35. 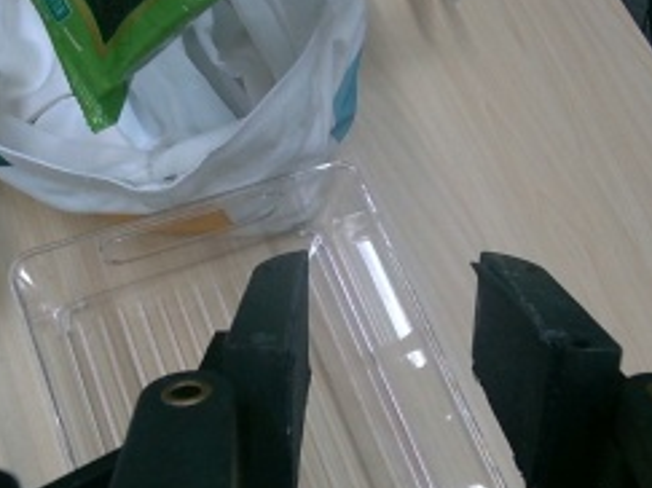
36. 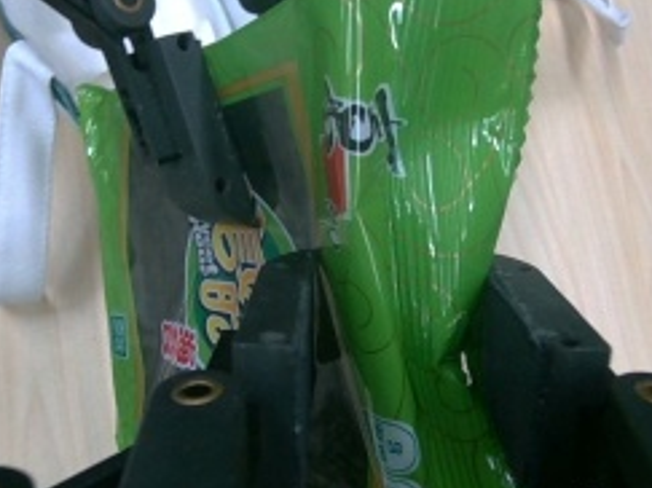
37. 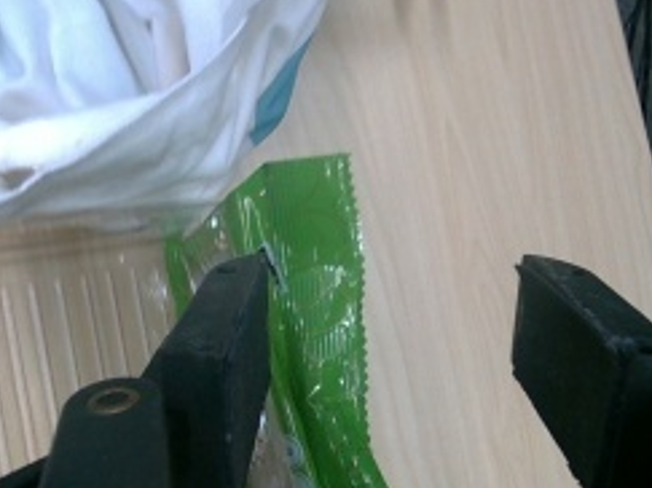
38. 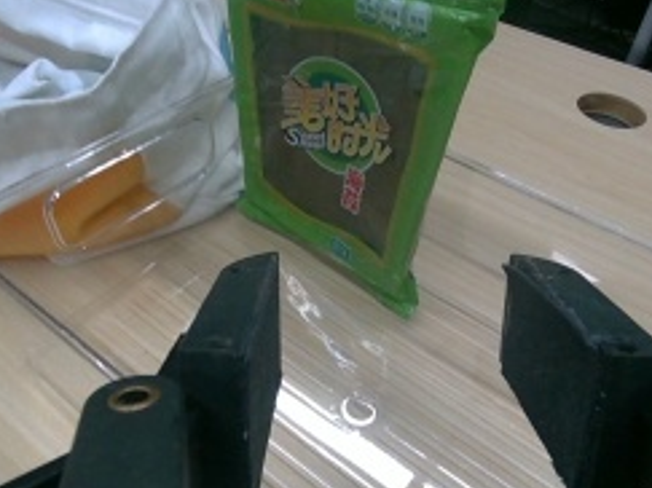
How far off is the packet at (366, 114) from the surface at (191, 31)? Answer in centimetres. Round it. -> 10
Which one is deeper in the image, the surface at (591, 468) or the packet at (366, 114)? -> packet at (366, 114)
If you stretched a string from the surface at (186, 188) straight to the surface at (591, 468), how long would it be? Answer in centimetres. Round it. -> 25
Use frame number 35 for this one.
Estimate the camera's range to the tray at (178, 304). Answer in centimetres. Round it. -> 32
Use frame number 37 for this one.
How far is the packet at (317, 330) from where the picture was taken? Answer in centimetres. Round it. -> 14
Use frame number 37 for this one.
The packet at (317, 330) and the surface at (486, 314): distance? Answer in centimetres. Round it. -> 21
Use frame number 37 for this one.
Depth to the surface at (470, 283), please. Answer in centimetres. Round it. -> 33
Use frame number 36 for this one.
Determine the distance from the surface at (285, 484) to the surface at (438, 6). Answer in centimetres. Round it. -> 7
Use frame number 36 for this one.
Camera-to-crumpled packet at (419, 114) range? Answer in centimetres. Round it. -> 9
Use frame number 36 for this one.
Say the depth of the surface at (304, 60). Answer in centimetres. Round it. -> 11
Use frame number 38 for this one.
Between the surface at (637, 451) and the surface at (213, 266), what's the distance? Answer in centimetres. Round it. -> 24
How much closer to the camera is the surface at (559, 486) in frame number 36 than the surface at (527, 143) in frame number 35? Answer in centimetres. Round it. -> 32
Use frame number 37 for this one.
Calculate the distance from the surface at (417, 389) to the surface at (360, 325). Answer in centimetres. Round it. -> 18
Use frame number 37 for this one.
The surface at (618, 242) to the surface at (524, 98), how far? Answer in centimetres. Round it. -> 12
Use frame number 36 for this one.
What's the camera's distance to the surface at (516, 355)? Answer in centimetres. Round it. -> 8
